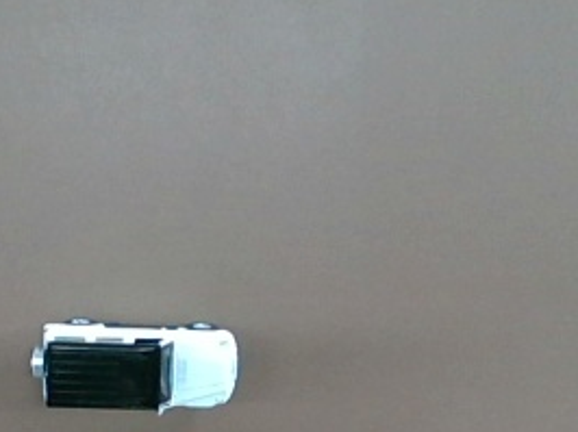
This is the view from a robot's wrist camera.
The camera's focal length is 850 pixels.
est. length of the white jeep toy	13.2 centimeters
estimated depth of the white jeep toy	52.0 centimeters
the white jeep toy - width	5.2 centimeters
